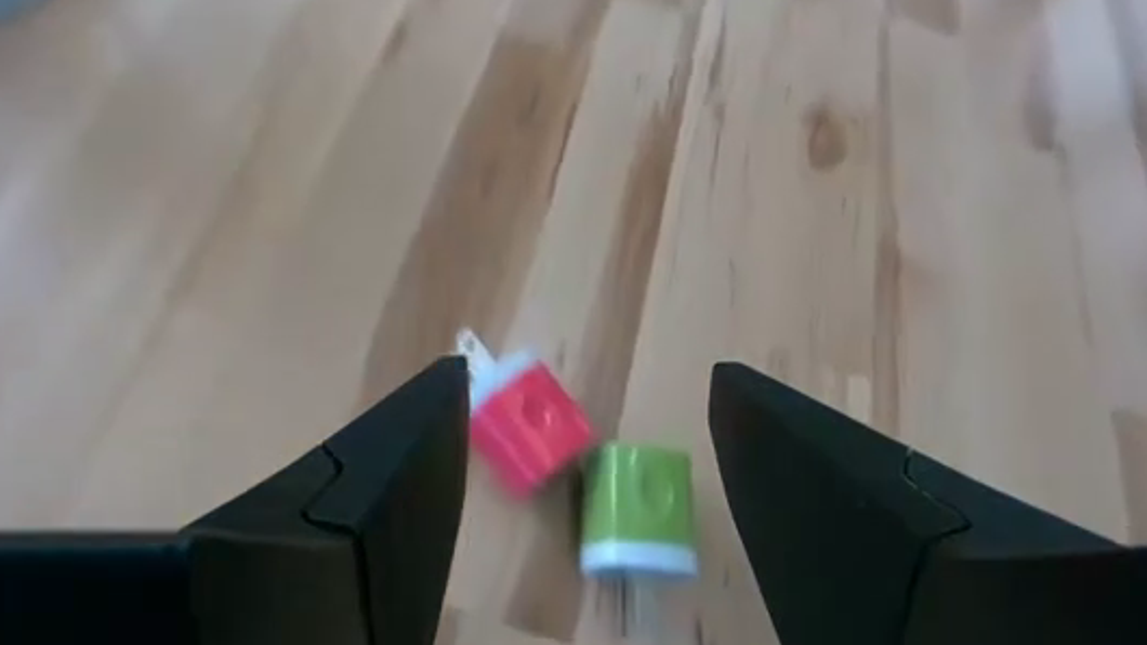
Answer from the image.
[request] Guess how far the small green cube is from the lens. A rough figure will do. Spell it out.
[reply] one hundred ninety-nine millimetres
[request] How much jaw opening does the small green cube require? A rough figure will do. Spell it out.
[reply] thirty-two millimetres
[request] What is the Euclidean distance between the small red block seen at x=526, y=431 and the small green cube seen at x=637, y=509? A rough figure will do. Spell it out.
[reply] thirty-eight millimetres
